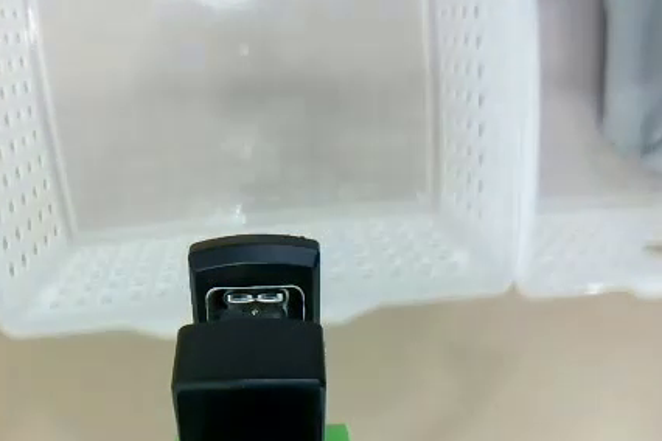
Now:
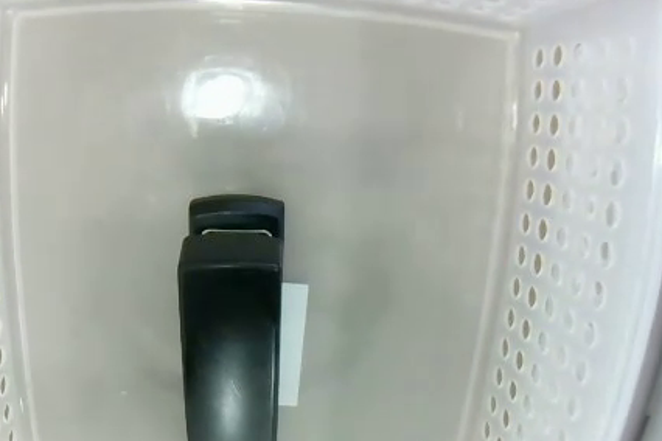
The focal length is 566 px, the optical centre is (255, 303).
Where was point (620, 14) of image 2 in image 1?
out of view
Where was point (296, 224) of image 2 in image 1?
out of view
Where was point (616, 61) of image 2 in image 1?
out of view
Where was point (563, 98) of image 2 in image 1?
out of view
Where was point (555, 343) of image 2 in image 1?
out of view
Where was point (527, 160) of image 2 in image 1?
out of view
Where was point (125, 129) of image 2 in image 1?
out of view
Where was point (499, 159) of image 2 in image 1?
out of view
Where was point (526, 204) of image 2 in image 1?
out of view
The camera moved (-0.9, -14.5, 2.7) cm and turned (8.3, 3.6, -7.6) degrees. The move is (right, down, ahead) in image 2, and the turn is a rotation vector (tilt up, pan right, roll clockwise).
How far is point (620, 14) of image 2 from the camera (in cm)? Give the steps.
Same point in image 1: out of view, so can't triangulate
Estimated depth ≈ 11.9 cm
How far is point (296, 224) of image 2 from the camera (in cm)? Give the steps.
Same point in image 1: out of view, so can't triangulate
Estimated depth ≈ 19.8 cm
